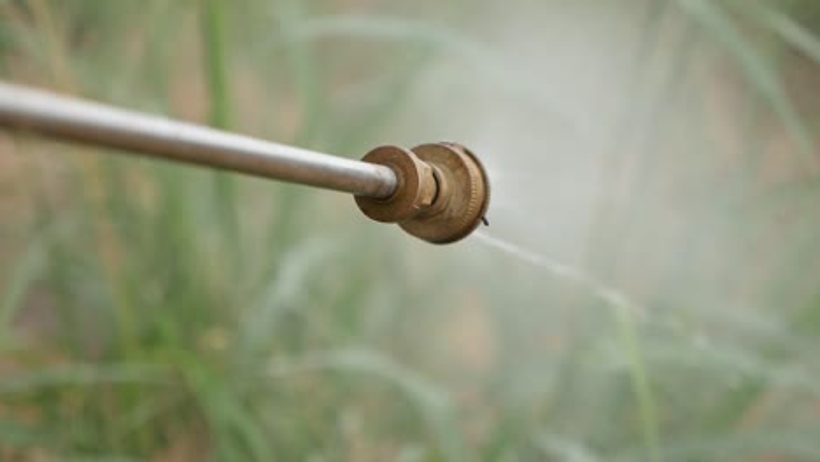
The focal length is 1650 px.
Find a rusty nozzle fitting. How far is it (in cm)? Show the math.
Pixel: (431, 191)
Opposite edges: (356, 196), (487, 200)
Size in pixels = √((487 - 356)² + (200 - 196)²) = 131 px
True size ≈ 3.3 cm
Distance from the camera = focal length × true size / size in pixels = 1650 × 3.3 / 131 = 41.6 cm
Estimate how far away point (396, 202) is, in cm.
39.7
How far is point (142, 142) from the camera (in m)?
0.32
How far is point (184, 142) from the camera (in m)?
0.33
